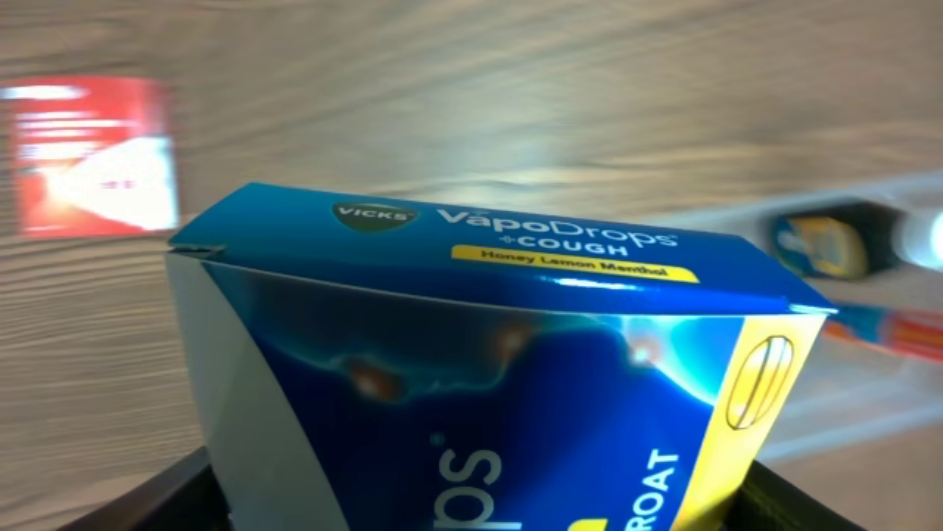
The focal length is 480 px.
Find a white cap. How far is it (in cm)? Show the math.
Position in the image: (918, 230)
Endpoints: (917, 211), (917, 264)
Size in pixels = 264 - 211 = 53 px
Physical size ≈ 2.8 cm
Distance from the camera = focal length · physical size / size in pixels = 480 · 2.8 / 53 = 25.4 cm
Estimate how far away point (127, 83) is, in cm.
26.3
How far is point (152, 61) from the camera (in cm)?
29.4
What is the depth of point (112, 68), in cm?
29.2
